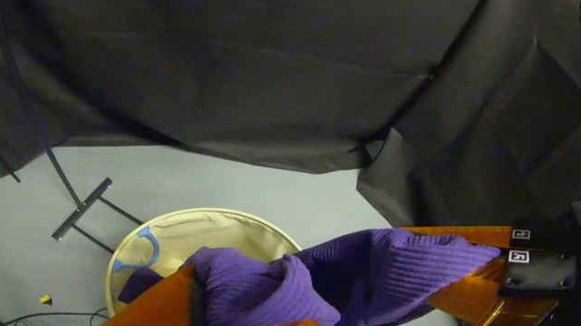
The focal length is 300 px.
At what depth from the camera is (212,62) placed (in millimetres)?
626

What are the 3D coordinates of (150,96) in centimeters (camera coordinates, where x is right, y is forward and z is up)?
(-34.9, 65.7, 19.2)

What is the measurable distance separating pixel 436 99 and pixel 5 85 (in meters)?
1.268

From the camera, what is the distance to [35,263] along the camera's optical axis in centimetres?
57.4

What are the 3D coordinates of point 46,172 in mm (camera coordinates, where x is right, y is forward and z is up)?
(-807, 731, -65)

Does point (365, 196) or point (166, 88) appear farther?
point (365, 196)

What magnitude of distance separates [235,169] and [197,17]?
1.764 feet

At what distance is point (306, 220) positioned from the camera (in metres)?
0.907

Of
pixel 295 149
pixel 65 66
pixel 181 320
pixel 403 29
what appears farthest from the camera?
pixel 295 149

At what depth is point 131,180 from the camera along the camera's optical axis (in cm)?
78.3

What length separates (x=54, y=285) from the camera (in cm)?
56.4

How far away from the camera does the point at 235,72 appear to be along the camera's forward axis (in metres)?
0.662

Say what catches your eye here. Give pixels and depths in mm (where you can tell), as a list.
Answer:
- black rack pole [8, 61]
- foot bar [81, 208]: 690 mm
- purple knitted garment [355, 270]
- round cream laundry hamper [200, 234]

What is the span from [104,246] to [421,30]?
1.098m

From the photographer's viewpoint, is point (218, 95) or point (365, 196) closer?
point (218, 95)

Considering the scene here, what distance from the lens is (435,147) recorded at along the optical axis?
0.780 meters

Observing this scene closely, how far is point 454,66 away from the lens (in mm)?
719

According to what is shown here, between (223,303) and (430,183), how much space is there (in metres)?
0.826
